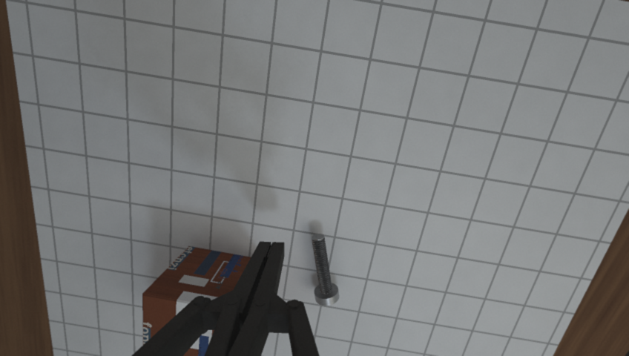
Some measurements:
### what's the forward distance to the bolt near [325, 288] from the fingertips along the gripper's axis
1.5 cm

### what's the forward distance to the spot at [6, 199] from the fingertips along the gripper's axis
3.3 cm

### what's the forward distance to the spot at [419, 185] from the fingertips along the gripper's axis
3.1 cm

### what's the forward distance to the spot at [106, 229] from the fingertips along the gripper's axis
3.1 cm

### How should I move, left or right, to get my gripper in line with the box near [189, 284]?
Left

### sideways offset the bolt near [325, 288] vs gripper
Right 3.5 cm

